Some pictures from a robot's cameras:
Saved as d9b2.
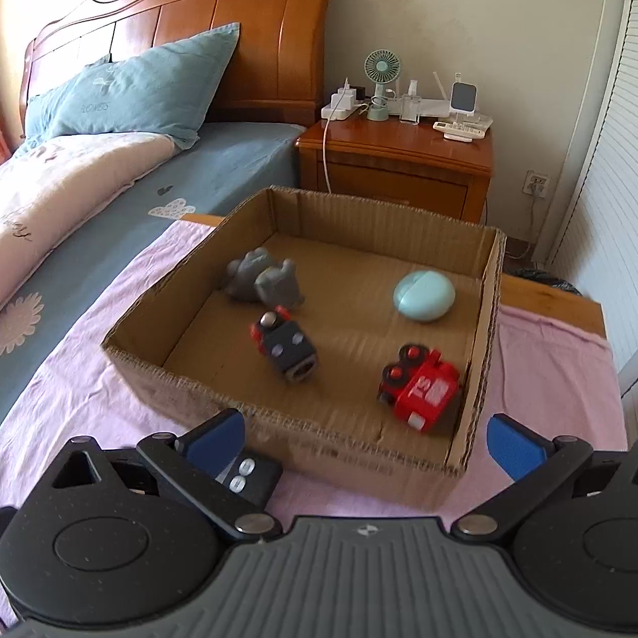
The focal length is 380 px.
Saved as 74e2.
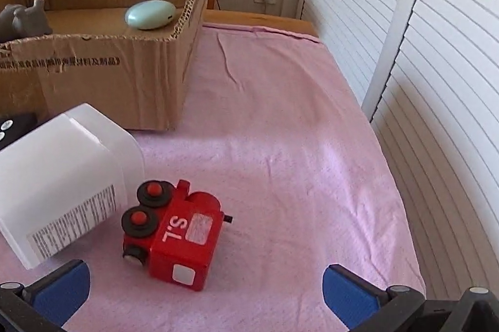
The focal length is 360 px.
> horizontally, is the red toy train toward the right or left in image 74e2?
Left
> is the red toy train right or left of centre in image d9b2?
Right
